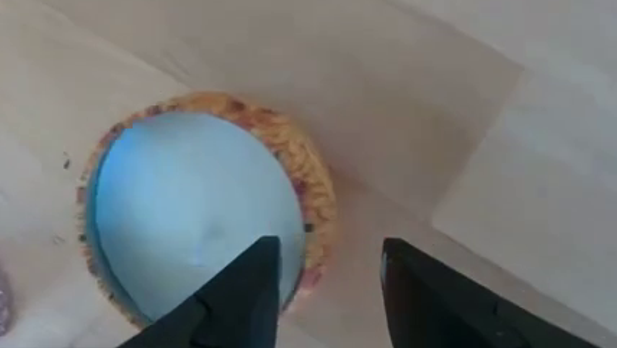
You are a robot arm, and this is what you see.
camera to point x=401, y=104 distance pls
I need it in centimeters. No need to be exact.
13 cm
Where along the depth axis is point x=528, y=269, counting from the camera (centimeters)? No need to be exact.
12 cm
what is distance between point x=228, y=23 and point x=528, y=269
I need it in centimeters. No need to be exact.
11 cm
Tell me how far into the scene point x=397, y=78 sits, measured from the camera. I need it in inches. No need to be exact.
5 in
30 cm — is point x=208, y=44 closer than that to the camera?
yes
